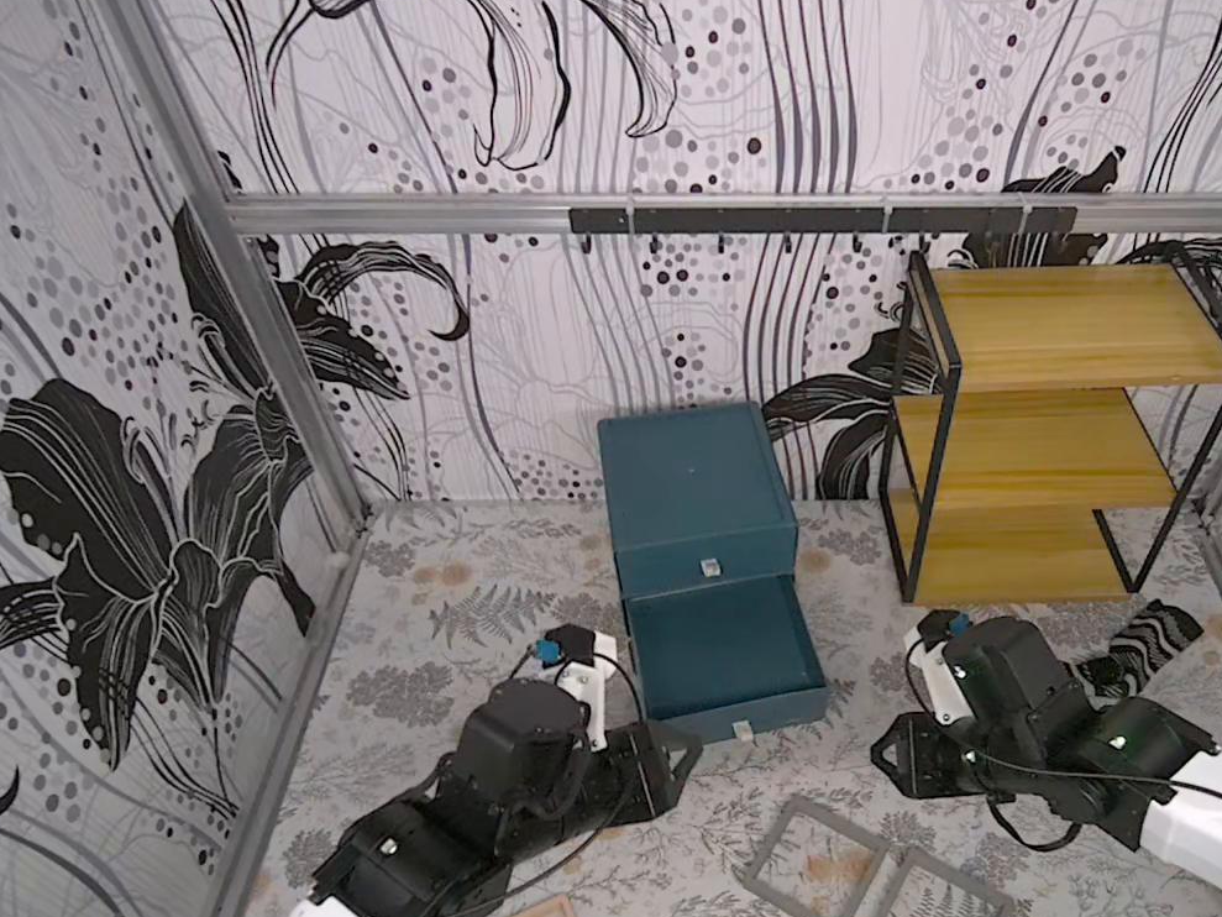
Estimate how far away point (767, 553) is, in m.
0.935
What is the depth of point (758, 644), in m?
0.998
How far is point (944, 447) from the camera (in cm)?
91.5
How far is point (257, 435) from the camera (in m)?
1.044
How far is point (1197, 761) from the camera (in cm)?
53.2
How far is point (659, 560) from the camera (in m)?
0.920
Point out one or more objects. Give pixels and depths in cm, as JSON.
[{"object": "teal drawer cabinet", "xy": [669, 475], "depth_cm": 96.6}, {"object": "wooden metal shelf rack", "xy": [1016, 420], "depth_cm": 107.5}, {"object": "black white striped sock", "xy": [1155, 629], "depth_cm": 107.1}]
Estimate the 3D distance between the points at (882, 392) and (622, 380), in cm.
32.7
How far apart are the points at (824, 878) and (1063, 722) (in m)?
0.388
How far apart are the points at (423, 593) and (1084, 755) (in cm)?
86.2
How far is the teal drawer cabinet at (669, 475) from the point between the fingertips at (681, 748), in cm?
34.8
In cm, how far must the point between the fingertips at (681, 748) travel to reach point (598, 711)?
10.8
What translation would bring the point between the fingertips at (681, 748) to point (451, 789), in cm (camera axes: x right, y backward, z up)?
-12.4, 18.9, 0.9
